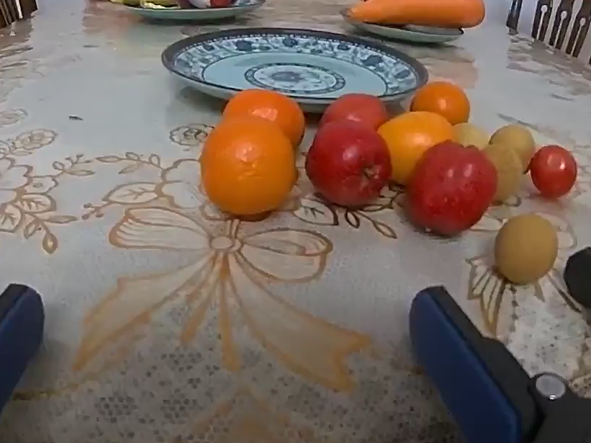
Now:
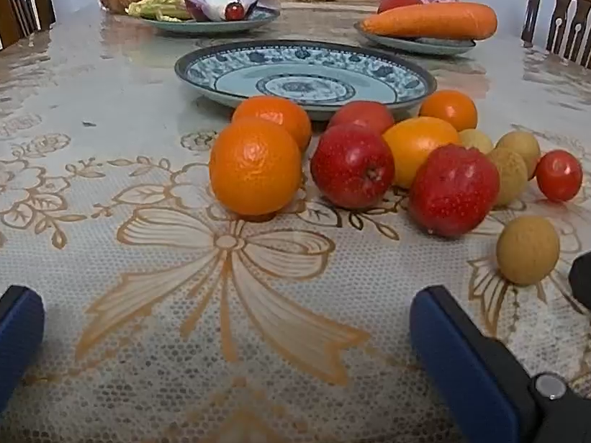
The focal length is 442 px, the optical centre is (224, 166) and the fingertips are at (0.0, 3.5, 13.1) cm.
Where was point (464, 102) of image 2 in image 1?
[456, 94]
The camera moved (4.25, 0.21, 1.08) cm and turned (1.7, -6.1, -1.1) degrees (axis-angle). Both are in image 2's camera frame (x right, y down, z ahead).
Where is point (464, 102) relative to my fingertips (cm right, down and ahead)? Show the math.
In image 1: (456, 94)
Lens distortion: too large to triangulate
Estimated depth ≈ 20.5 cm
Right of the camera ≈ 12.6 cm
Down from the camera ≈ -3.3 cm
From the fingertips = (right, down, depth) - fingertips = (12.6, -3.3, 20.5) - (0.0, 3.5, 13.1) = (12.6, -6.8, 7.4) cm
Is that point where the fingertips would close? no
